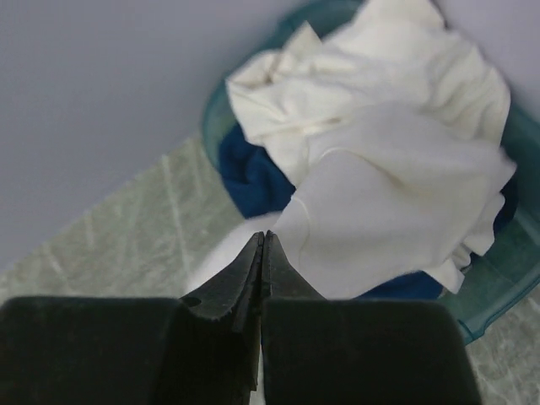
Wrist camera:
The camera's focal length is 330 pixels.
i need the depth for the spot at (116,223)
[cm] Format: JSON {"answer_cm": 48.6}
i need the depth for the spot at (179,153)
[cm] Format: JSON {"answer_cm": 48.0}
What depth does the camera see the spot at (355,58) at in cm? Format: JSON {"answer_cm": 35.1}
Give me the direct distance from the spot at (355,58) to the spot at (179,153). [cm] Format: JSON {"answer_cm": 27.2}
